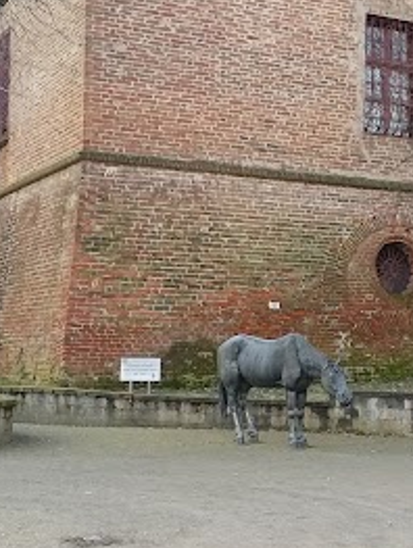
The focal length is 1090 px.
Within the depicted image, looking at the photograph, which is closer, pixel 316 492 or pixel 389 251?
pixel 316 492

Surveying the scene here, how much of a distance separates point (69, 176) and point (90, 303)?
200 cm

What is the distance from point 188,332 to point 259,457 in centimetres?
443

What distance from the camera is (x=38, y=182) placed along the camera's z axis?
17692 millimetres

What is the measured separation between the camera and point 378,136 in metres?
18.1

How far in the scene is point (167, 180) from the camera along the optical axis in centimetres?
1629

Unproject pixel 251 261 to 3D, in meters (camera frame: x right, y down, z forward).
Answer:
(0.70, -0.19, 16.77)

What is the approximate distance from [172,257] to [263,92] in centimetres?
309

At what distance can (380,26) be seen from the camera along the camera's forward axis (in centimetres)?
1857

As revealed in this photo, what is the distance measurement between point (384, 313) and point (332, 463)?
6.43 m

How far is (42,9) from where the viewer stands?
17.7m

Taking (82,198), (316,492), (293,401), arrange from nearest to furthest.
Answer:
1. (316,492)
2. (293,401)
3. (82,198)

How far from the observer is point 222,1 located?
1690 centimetres

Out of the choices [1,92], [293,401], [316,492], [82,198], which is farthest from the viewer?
[1,92]

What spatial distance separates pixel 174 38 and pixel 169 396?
17.8 ft

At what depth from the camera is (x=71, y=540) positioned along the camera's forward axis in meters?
7.40

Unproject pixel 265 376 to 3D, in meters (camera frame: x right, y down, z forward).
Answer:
(0.74, 1.26, 13.38)

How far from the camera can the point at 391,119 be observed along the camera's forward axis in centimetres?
1850

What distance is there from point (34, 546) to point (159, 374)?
27.0 feet

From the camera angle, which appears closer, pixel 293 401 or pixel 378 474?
pixel 378 474

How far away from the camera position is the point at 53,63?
17263mm

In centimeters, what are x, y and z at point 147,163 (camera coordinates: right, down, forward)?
(-86, -163, 1614)

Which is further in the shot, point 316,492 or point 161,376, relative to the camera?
point 161,376
